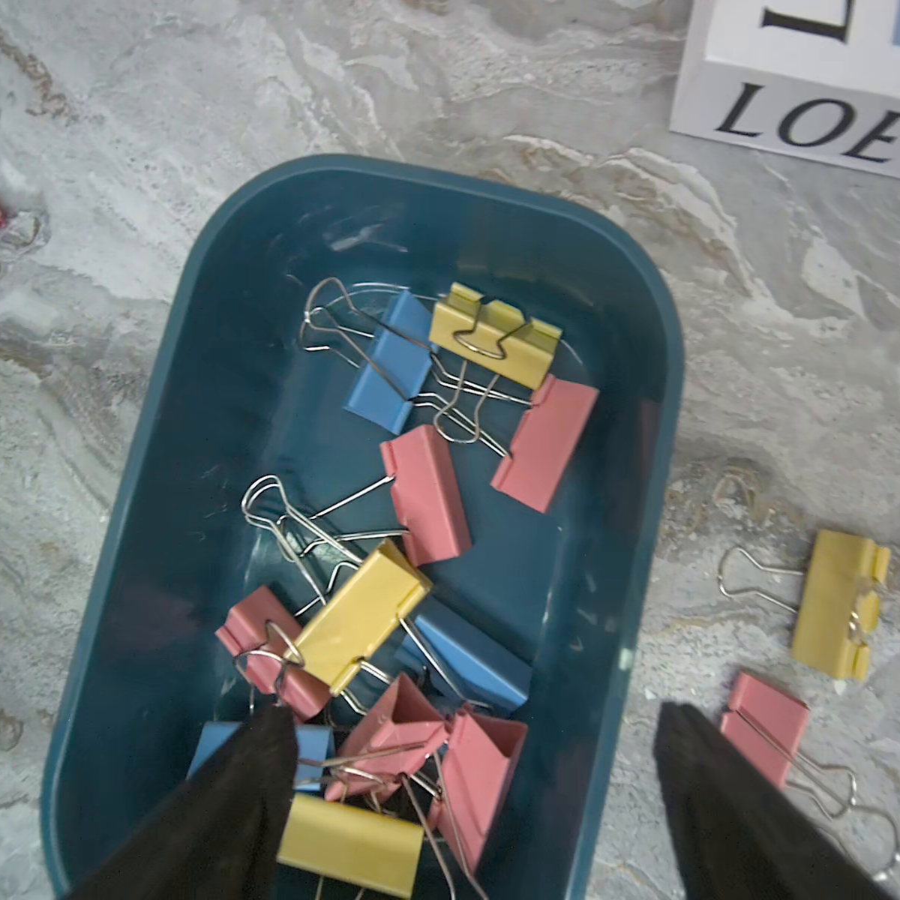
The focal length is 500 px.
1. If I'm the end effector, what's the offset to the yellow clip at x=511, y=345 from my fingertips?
right 0.011 meters, up 0.031 meters, forward 0.133 meters
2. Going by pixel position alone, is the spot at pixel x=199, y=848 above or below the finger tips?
below
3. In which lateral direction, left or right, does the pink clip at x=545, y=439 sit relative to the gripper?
right
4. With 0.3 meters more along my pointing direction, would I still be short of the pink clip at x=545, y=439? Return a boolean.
false
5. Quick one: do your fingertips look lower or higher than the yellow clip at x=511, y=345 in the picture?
lower
